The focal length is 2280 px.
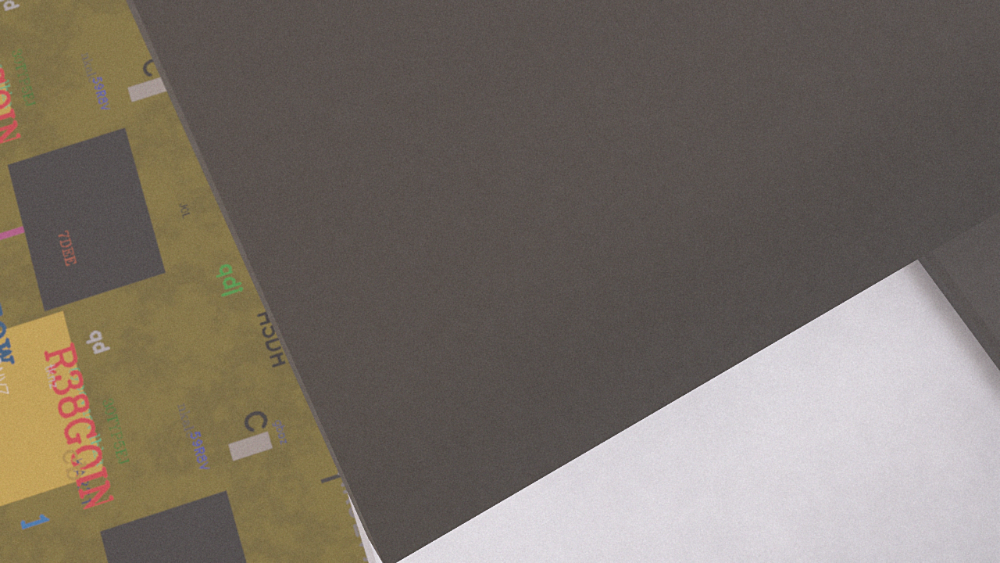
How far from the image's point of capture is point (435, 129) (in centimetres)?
34.5

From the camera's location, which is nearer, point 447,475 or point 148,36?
point 148,36

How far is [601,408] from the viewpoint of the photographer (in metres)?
0.49

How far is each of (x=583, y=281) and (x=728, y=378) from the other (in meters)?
0.19

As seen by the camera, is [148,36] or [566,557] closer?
[148,36]

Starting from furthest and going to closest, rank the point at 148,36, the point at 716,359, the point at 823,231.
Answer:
1. the point at 716,359
2. the point at 823,231
3. the point at 148,36

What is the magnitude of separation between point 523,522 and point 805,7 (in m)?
0.25

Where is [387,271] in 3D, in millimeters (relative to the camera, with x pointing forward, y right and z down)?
(377, -19, -2)

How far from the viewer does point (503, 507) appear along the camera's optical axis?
60.0 centimetres

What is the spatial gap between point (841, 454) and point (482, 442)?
0.16 m

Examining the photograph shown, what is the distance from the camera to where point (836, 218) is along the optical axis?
0.47 m

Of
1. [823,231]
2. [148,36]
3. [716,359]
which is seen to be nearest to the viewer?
[148,36]

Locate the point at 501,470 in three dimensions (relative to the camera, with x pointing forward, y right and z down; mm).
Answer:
(488, 0, 40)

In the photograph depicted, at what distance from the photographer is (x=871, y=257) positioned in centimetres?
50.2

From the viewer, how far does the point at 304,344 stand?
383 mm

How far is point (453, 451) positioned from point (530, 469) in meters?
0.04

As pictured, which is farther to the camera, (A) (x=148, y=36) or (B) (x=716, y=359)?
(B) (x=716, y=359)

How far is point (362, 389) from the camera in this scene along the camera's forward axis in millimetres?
412

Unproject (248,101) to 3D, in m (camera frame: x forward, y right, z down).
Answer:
(0.310, -0.034, -0.025)

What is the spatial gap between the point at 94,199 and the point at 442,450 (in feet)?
3.20

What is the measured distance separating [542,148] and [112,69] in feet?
3.62

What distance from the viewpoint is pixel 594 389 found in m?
0.48

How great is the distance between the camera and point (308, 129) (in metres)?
0.33
